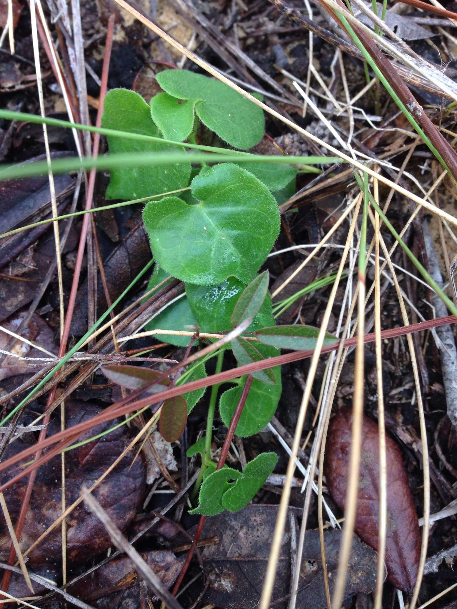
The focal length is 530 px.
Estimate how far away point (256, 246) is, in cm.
15.0
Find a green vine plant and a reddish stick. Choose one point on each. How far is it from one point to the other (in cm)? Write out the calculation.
Green vine plant: at (208, 258), depth ≈ 15.0 cm
Reddish stick: at (220, 466), depth ≈ 14.9 cm
Difference across the image ≈ 5.9 cm
Depth difference = 15.0 − 14.9 = 0.1 cm
Distance = √(difference across the image² + depth difference²) = √(5.9² + 0.1²) = 5.9 cm
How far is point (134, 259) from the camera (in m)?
0.17
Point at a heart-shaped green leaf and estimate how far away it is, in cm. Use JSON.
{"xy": [214, 227], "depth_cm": 15.3}
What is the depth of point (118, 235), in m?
0.18
